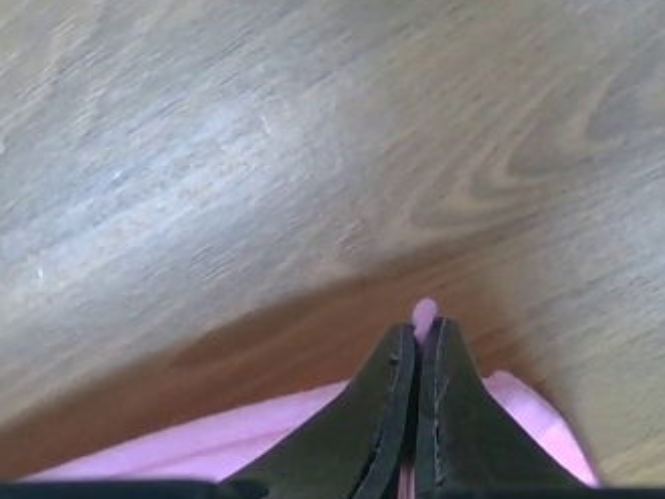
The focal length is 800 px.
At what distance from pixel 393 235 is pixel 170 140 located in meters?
0.063

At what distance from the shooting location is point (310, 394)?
22.9 cm

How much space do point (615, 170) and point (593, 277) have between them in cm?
2.9

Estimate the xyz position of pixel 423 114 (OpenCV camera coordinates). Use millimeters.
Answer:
(23, -34, 200)

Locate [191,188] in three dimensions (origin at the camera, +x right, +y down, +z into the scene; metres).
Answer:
(-0.037, -0.016, 0.218)

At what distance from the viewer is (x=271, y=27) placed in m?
0.201

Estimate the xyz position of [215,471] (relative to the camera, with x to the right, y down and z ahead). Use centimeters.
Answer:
(-3.2, 6.2, 23.1)

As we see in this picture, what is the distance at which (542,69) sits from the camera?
0.191 meters

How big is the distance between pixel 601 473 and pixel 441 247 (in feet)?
0.268

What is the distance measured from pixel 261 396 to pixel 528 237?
89mm

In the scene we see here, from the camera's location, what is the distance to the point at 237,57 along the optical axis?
20.5 cm

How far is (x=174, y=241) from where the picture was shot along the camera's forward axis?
0.733 feet

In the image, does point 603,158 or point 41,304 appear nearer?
point 603,158

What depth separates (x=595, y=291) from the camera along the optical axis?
0.205 metres

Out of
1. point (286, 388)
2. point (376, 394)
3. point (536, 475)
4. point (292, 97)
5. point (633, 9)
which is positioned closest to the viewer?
point (536, 475)

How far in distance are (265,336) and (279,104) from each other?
65 millimetres

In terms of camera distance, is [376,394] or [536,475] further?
[376,394]

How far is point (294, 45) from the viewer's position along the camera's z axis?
201 millimetres

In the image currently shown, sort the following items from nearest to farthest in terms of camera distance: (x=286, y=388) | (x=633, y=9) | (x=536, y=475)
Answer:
(x=536, y=475), (x=633, y=9), (x=286, y=388)

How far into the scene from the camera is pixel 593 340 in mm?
210

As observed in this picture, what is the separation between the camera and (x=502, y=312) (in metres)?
0.212

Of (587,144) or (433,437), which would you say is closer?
(433,437)

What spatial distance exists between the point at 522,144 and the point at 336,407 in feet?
0.383
